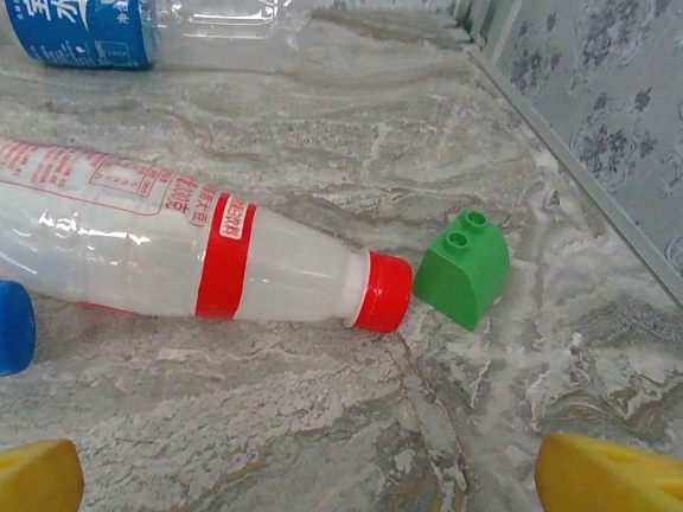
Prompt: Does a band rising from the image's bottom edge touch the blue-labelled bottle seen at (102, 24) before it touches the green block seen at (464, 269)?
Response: no

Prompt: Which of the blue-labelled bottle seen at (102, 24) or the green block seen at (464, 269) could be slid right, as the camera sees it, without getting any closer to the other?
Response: the green block

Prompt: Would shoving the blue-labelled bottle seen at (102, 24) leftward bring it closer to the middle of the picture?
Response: no

